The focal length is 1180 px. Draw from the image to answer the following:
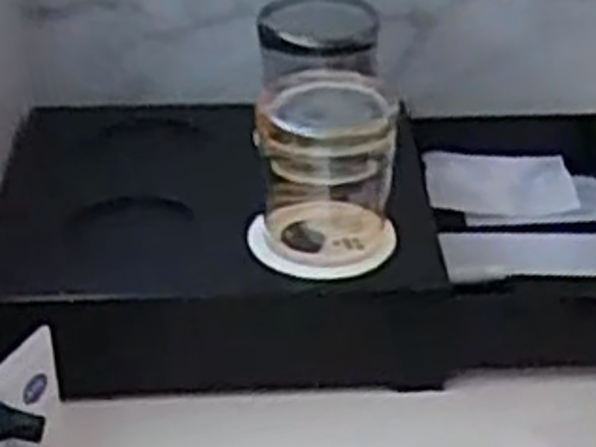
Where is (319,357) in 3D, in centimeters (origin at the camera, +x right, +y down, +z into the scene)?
(1.3, 7.7, 67.7)

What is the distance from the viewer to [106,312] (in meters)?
0.646

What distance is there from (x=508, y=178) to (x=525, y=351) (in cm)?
18.0

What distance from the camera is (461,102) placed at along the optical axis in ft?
2.846

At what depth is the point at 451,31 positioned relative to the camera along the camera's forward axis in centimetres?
85.9

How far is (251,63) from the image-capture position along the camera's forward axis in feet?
2.875

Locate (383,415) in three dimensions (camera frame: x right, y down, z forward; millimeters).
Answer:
(50, 111, 680)

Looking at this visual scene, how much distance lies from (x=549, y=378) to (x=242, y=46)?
0.343m

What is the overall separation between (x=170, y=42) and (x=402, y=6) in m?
0.169

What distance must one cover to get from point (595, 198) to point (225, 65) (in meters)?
0.285

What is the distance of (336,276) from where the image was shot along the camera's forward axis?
664mm

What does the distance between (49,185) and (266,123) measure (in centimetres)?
16.8

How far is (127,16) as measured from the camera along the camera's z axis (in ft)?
2.786

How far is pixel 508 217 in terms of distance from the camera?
31.96 inches

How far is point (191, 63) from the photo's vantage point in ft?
2.859

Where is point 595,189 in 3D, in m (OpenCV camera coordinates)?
(0.212, -0.024, 0.840)

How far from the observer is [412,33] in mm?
858
